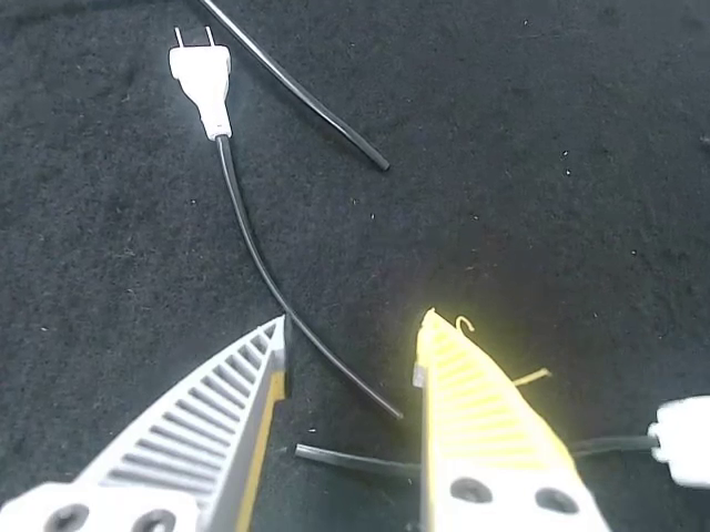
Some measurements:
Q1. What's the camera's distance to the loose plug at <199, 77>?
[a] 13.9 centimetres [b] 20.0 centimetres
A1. [b] 20.0 centimetres

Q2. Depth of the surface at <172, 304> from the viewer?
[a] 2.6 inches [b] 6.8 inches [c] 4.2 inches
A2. [b] 6.8 inches

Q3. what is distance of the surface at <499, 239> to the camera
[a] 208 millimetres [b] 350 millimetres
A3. [a] 208 millimetres

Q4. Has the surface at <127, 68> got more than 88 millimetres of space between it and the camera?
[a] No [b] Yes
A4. [b] Yes

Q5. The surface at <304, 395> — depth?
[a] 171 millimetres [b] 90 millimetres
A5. [a] 171 millimetres

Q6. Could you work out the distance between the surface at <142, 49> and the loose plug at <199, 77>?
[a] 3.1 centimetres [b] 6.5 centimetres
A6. [a] 3.1 centimetres

